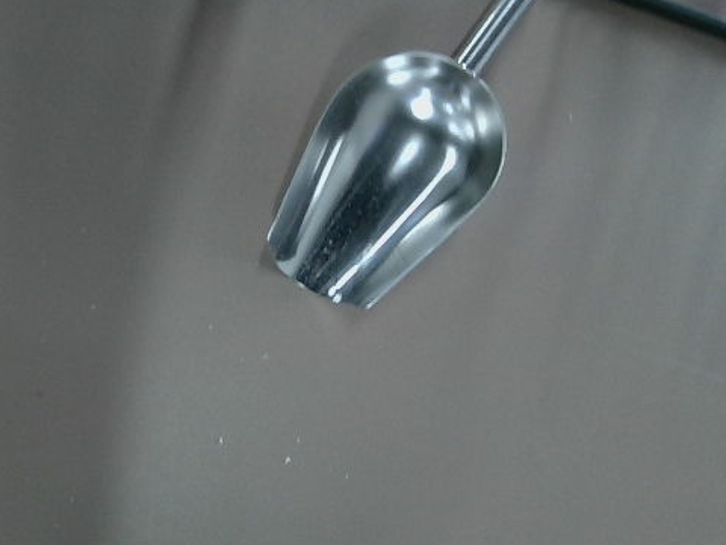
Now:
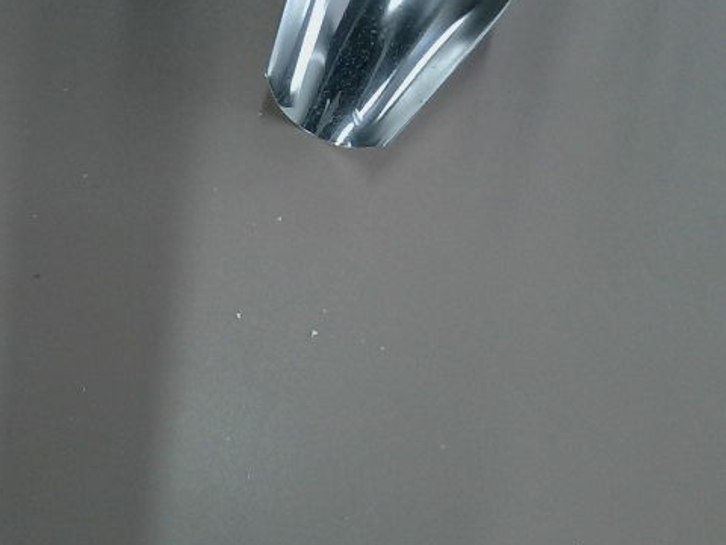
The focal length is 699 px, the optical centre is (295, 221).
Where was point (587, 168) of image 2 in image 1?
[533, 331]
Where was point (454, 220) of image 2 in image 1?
[418, 367]
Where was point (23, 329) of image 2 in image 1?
[21, 441]
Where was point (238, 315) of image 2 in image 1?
[220, 440]
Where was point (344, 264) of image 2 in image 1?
[319, 400]
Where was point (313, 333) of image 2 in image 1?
[287, 459]
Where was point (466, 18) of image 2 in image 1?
[444, 207]
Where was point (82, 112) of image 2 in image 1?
[97, 250]
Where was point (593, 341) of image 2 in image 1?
[528, 480]
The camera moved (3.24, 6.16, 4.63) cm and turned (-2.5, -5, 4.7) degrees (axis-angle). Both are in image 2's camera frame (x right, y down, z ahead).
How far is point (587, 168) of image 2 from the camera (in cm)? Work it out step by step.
Same point in image 1: (533, 331)
Lens distortion: small
With the camera's turn undone = (533, 331) rotated by (2.5, 5, -4.7) degrees = (609, 280)
Shift in y = 280 − 168 = 112 px
Pixels from centre = 280 − 221 = 59 px
Depth = (focal length × move down − pixels from centre × move ahead) / shift = (699 × 6.16 − 59 × 4.63) / 112 = (4305.84 − 273.17) / 112 = 4032.67 / 112 = 36.0 cm
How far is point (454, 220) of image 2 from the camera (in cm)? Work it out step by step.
Same point in image 1: (418, 367)
Lens distortion: small
With the camera's turn undone = (418, 367) rotated by (2.5, 5, -4.7) degrees = (491, 325)
Shift in y = 325 − 220 = 105 px
Pixels from centre = 325 − 221 = 104 px
Depth = (focal length × move down − pixels from centre × move ahead) / shift = (699 × 6.16 − 104 × 4.63) / 105 = (4305.84 − 481.52) / 105 = 3824.32 / 105 = 36.4 cm
